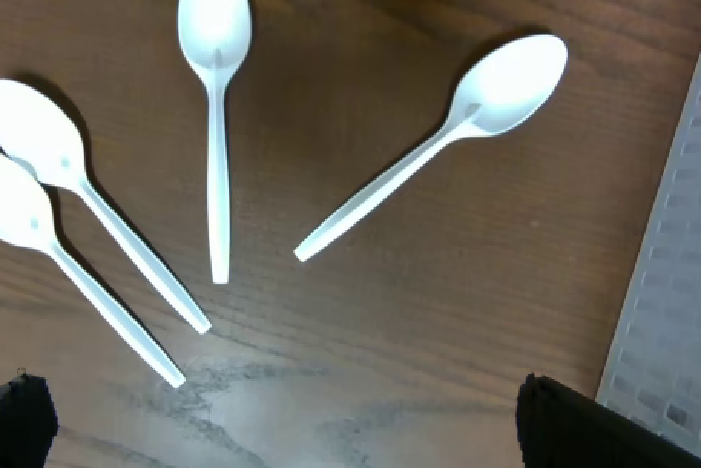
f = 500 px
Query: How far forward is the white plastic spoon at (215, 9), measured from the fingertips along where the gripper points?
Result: Approx. 20.4 cm.
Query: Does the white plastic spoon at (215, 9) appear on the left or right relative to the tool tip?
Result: I'm going with left.
